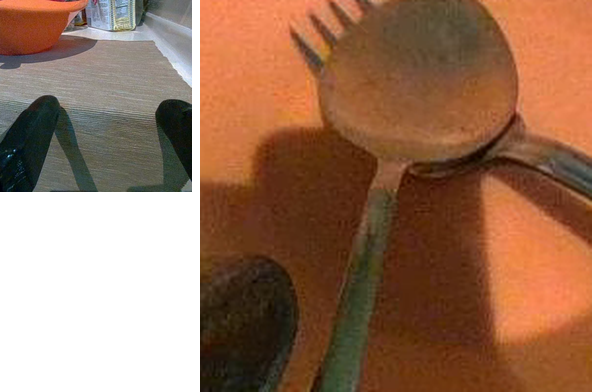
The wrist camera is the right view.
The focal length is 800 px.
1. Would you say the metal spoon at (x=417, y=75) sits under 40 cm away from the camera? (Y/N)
Y.
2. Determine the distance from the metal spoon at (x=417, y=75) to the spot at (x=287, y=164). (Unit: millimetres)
~35 mm.
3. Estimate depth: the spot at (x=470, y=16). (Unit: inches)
~7.3 in.
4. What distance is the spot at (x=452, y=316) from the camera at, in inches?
~5.8 in.
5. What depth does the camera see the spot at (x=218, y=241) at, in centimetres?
~15.0 cm.
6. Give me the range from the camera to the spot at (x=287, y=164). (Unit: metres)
~0.168 m.
